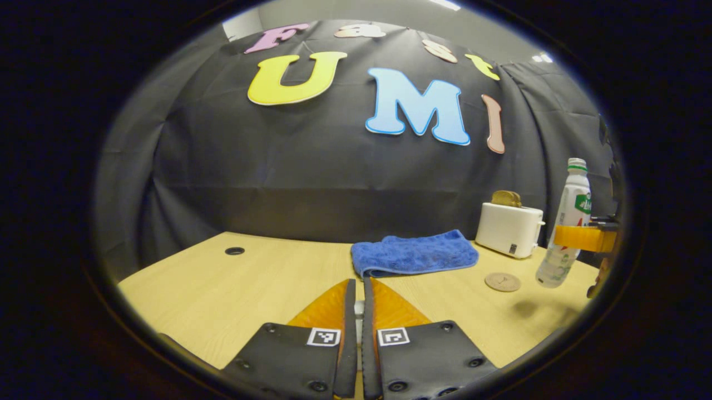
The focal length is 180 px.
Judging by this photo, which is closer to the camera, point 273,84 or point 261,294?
point 261,294

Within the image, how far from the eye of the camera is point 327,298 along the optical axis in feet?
0.337

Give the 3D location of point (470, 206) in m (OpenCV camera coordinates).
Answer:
(0.396, 0.013, 0.559)

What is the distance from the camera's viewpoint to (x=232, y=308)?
17.8 cm

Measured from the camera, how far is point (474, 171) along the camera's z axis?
1.761ft

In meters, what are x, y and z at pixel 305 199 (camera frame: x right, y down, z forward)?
(-0.156, -0.013, 0.499)

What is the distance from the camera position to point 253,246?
44.8 cm

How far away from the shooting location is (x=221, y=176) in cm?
44.2

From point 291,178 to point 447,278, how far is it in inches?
19.45

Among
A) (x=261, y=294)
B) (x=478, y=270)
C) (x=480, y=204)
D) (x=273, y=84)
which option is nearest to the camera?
(x=261, y=294)

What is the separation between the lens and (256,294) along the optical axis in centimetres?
23.6

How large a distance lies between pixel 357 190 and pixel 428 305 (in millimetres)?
375

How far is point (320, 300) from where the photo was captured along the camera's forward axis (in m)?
0.100

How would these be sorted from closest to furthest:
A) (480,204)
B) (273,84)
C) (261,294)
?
(261,294) < (273,84) < (480,204)

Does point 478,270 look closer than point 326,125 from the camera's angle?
Yes

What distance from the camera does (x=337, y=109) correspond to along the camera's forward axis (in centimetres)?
45.7

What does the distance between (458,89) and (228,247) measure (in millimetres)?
1007

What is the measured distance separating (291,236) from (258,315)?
0.361 m

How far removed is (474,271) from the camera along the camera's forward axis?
0.345 m

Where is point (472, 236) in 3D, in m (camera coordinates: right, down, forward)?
(0.438, 0.144, 0.590)

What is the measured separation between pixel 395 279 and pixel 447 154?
448mm

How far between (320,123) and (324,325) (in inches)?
20.45

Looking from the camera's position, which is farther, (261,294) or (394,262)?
(394,262)
